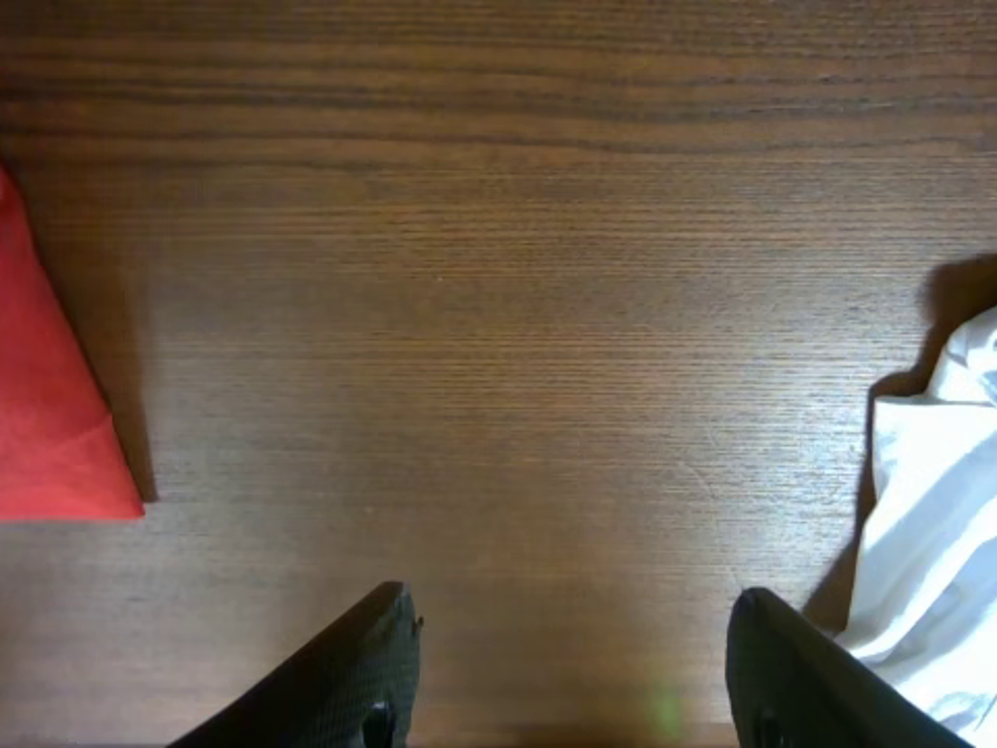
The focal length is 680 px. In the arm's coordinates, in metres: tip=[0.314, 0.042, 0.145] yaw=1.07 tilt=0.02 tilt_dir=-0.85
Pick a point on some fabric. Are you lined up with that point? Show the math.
Fabric: pixel (17, 449)
Spot straight below the gripper: (577, 278)
Gap right in the picture ≈ -0.217 m
Gap up in the picture ≈ -0.068 m
Picture right, in the arm's axes = (cos(yaw), sin(yaw)) = (cos(1.07), sin(1.07)) = (0.480, 0.877)
Picture up, in the arm's axes = (-sin(yaw), cos(yaw)) = (-0.877, 0.480)
Move = gap right × picture right + gap up × picture up = -0.217 × (0.480, 0.877) + (-0.068) × (-0.877, 0.480) = (-0.045, -0.223) m
Goal = tip + move = (0.314, 0.042) + (-0.045, -0.223) = (0.269, -0.181) m
Length of the move = √((-0.045)² + (-0.223)²) = 0.227 m
Lined up (within 0.02 m)? 0.227 ≥ 0.02, so no
